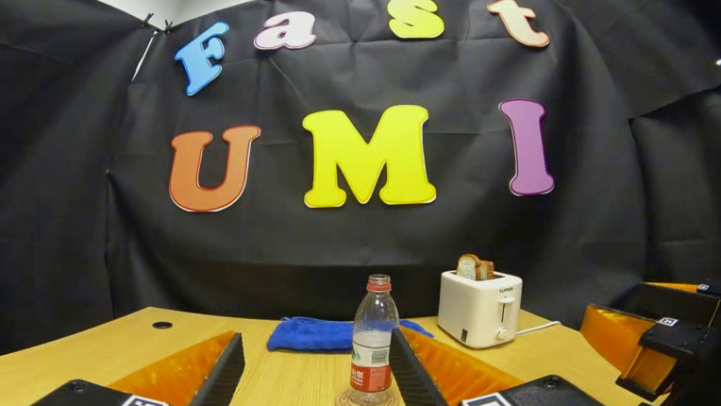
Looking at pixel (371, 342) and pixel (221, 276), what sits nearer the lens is pixel (371, 342).
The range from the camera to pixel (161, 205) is 771 mm.
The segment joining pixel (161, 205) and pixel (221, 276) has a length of 317 mm.
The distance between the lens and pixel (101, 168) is 720 mm.
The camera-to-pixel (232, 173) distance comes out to 799 mm.
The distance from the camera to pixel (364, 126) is 785 mm.
